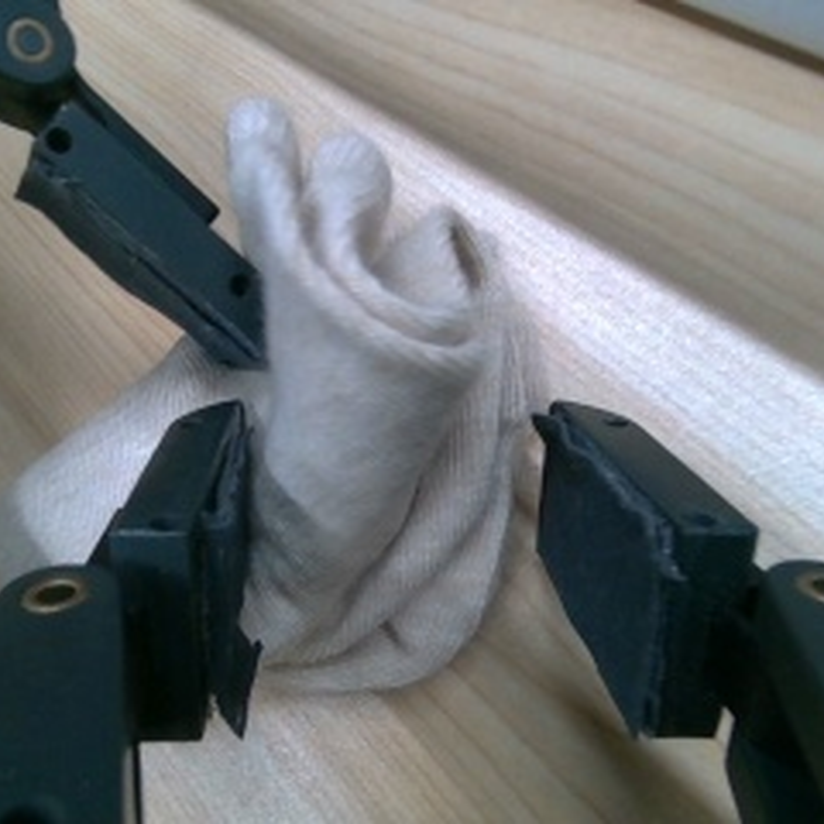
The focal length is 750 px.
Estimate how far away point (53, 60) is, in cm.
8.4
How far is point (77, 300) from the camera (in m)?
0.15
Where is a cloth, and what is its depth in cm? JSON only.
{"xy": [389, 399], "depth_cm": 7.4}
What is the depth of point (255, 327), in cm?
9.3
